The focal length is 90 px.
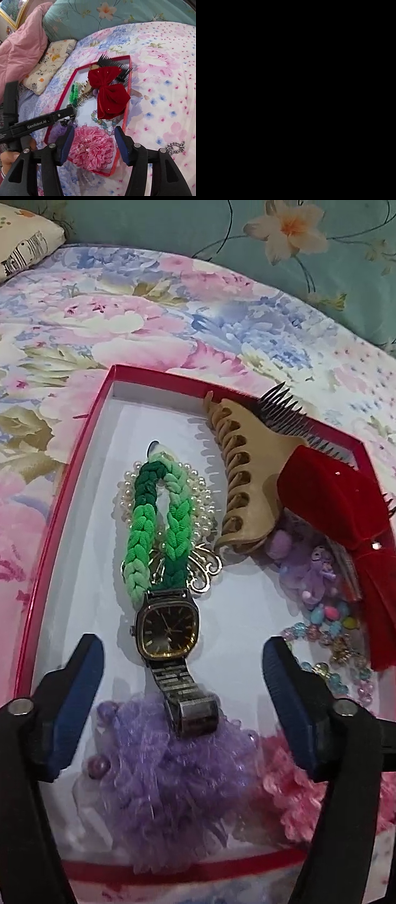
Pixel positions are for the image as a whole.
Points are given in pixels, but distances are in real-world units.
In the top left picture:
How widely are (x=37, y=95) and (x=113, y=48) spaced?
499mm

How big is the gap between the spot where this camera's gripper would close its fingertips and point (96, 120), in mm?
79

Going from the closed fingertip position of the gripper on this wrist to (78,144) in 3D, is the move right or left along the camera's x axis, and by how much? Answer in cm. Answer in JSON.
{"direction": "left", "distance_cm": 3.1}

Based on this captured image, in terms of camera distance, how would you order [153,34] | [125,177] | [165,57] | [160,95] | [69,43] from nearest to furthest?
[125,177] < [160,95] < [165,57] < [153,34] < [69,43]

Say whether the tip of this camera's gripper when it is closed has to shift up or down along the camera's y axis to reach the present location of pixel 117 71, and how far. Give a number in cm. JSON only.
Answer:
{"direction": "up", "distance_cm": 10.1}

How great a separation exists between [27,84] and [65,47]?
346mm

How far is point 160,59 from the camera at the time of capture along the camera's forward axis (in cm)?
20.8

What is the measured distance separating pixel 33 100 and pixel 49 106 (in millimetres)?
263

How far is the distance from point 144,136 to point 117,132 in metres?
0.076

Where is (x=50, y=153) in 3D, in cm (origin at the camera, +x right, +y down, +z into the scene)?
(-4.0, 4.6, 6.0)

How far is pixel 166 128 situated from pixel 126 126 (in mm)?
83

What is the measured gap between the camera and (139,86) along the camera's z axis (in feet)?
0.658

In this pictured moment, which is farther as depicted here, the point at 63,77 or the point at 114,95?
the point at 63,77

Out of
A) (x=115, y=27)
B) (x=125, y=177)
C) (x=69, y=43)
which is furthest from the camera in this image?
(x=69, y=43)

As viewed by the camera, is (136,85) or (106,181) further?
(136,85)

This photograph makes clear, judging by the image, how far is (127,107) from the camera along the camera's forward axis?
0.163m

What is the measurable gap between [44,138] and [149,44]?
462 mm

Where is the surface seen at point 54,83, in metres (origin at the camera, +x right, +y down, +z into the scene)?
(-0.219, -0.075, 0.430)

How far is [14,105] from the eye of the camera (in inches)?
4.30

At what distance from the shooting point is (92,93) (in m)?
0.248

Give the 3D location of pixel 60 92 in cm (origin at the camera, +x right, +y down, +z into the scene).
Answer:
(-14.7, -2.1, 34.6)

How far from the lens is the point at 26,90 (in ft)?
1.631

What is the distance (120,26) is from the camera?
338 millimetres

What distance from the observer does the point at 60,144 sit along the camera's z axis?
0.075 meters

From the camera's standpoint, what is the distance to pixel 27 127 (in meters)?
0.107

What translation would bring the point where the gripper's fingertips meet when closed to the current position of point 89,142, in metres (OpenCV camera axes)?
(-0.009, 0.035, 0.022)
